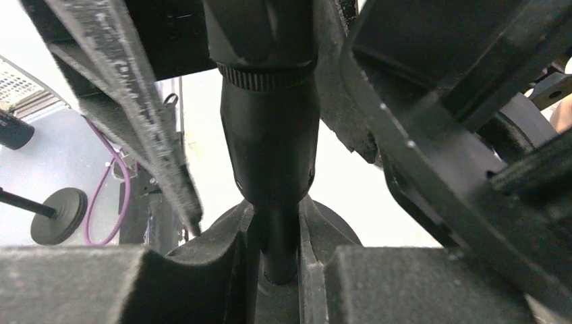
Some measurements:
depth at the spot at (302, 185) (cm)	9.0
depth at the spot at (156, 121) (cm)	7.1
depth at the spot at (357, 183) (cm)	41.0
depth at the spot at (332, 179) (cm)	42.4
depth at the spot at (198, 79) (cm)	63.0
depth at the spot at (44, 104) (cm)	76.6
